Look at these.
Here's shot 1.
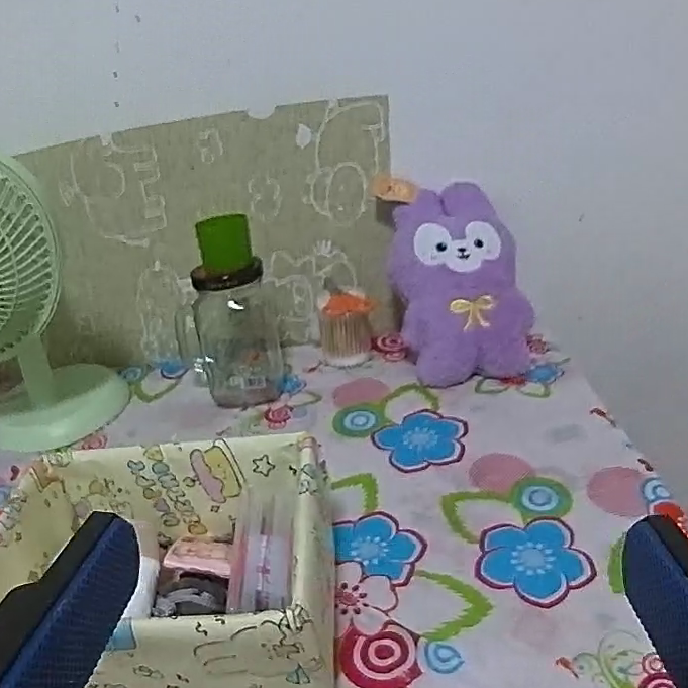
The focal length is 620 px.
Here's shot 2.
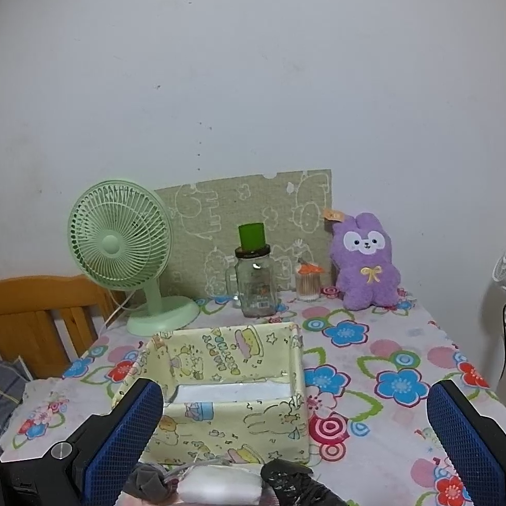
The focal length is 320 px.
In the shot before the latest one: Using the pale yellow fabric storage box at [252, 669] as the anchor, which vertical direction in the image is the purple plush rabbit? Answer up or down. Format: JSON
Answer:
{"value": "up"}
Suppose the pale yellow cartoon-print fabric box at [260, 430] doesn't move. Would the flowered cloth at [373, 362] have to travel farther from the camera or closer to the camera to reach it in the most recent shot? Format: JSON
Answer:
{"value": "closer"}
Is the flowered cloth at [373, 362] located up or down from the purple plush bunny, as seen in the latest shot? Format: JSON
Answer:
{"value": "down"}
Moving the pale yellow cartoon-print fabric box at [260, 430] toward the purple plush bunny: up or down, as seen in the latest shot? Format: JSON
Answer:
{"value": "up"}
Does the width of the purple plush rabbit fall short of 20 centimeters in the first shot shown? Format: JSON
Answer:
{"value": true}
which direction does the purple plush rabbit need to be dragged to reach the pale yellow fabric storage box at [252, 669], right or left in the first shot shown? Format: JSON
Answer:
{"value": "left"}
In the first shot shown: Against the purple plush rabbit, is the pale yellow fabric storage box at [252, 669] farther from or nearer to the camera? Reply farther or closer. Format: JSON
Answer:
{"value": "closer"}
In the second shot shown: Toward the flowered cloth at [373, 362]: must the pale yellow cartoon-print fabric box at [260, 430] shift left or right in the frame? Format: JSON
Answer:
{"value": "right"}
